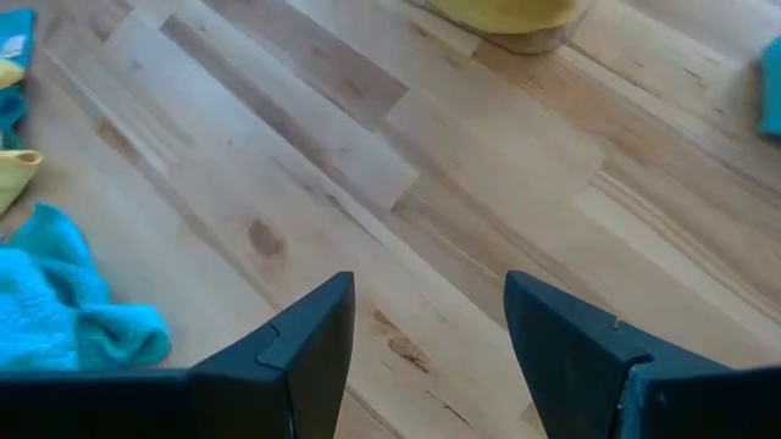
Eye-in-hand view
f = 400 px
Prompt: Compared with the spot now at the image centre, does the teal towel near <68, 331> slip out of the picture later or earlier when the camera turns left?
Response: later

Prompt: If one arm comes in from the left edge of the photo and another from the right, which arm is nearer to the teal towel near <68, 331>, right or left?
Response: left

